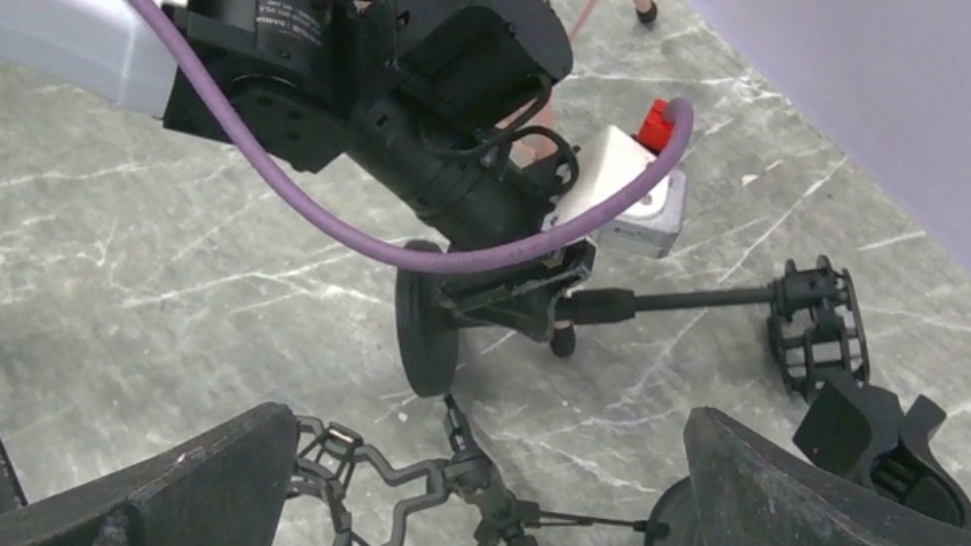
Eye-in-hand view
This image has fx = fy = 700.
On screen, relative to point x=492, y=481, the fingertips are higher.
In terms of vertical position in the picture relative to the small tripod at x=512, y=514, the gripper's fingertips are further up.
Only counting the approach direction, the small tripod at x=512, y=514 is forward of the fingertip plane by 10 centimeters.
